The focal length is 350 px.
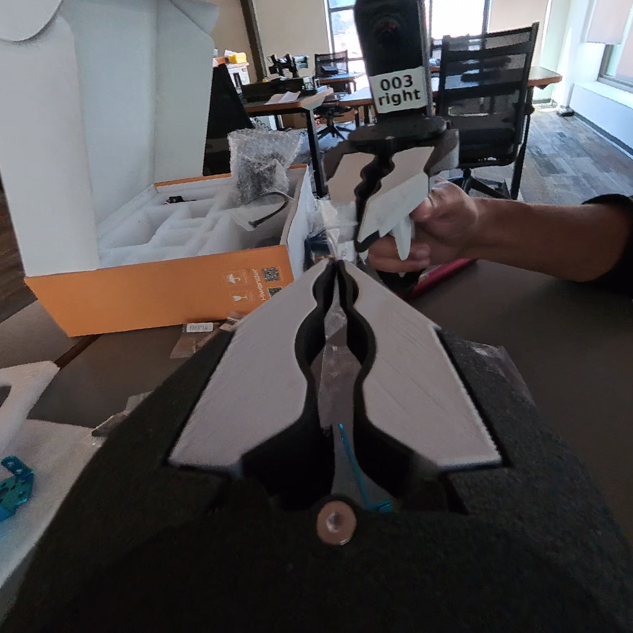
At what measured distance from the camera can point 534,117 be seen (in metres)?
4.170

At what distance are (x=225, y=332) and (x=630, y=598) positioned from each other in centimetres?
9.0

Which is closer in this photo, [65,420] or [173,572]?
[173,572]

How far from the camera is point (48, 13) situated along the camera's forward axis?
0.243 meters

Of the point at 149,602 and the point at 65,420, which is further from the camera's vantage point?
the point at 65,420

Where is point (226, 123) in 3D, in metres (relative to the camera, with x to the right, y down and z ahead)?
(-0.531, -1.158, 2.057)

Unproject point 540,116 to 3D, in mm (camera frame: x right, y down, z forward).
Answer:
(2871, -2578, 4121)

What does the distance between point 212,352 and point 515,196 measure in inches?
106.88

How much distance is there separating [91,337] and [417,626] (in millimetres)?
488

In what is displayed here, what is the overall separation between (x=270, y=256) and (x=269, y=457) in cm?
31.4

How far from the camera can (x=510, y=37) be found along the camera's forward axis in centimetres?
152.9

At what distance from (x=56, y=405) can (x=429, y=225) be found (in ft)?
1.259

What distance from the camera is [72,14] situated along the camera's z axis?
34.6cm

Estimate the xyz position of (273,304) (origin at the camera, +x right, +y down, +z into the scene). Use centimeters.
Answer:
(-1.3, -0.4, 10.7)

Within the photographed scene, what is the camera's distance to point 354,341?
10.7cm

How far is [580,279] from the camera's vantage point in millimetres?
355

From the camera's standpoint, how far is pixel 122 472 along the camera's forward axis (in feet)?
0.218

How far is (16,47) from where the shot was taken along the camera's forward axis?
0.261 meters

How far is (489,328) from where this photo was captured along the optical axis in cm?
34.1
